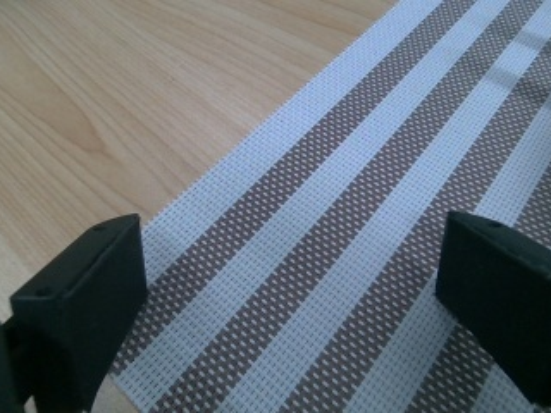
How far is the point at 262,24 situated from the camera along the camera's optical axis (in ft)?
0.515

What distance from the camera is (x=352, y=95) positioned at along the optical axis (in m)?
0.138

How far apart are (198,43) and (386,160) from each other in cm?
8.8

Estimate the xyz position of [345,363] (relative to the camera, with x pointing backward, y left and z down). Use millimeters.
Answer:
(-93, -17, 39)

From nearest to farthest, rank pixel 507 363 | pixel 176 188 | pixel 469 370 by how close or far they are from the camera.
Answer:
pixel 507 363 < pixel 469 370 < pixel 176 188

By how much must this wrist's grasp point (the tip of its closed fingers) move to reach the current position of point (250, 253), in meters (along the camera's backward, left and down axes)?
(0.007, 0.011, 0.005)

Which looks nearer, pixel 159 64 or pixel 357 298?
pixel 357 298

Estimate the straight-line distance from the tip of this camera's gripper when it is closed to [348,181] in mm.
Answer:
26

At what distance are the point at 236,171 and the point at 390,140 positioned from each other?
2.09 inches

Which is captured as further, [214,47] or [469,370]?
[214,47]

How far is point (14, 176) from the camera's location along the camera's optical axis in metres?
0.115

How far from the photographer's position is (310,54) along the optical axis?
0.489ft

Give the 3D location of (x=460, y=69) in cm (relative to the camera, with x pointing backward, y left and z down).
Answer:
(-14.7, -7.2, -5.3)

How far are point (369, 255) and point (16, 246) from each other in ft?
0.332

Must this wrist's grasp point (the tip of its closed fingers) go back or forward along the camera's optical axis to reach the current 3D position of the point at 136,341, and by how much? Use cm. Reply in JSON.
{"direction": "back", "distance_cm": 2.0}

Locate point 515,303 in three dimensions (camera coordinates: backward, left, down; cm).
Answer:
(-6.8, -4.3, 1.7)

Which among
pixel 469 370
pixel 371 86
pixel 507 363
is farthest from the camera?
pixel 371 86

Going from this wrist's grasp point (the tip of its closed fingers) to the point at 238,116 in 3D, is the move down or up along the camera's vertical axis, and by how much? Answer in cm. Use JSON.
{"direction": "up", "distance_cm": 4.0}

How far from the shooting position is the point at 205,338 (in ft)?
0.308

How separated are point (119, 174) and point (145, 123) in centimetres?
2.2

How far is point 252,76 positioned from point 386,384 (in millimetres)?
111

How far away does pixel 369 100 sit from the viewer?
0.137 meters

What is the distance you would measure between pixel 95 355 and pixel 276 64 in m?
0.119

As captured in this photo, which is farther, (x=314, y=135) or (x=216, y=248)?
(x=314, y=135)

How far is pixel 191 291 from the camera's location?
3.92 inches

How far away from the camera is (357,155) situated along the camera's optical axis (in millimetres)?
124

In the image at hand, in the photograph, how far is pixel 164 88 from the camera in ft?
0.448
